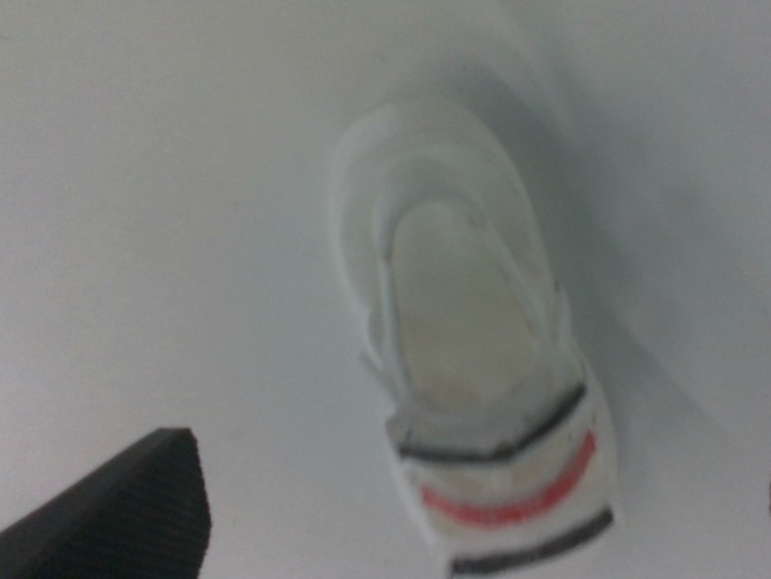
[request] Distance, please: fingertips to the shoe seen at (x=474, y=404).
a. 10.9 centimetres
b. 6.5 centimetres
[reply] b. 6.5 centimetres
